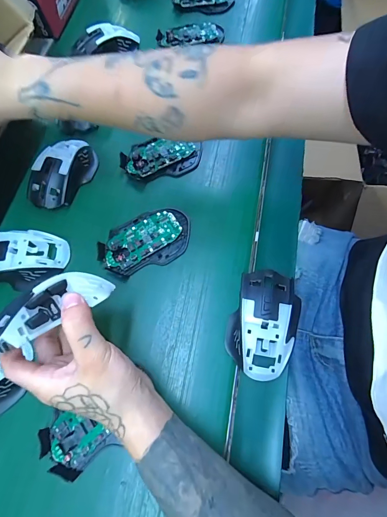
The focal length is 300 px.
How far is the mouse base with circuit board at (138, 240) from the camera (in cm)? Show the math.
Endpoints: (97, 259), (190, 225)
Real span ≈ 12.5 cm
Apparent span = √((190 − 97)² + (259 − 225)²) = 99 px
Depth = focal length × real span / apparent span = 300 × 12.5 / 99 = 37.9 cm
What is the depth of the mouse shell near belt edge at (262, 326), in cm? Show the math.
Endpoints: (278, 273), (250, 378)
Real span ≈ 11.8 cm
Apparent span = √((278 − 250)² + (378 − 273)²) = 109 px
Depth = focal length × real span / apparent span = 300 × 11.8 / 109 = 32.5 cm
